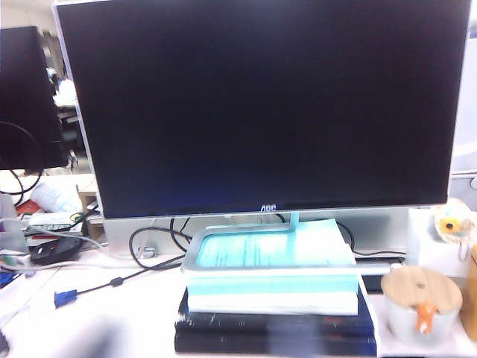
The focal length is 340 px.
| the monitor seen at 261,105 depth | 471 mm. |
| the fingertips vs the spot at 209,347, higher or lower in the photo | Higher. |
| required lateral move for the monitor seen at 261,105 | Right. |
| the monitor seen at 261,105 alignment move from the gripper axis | 26 mm right; 79 mm down. |
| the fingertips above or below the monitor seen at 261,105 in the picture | Below. |
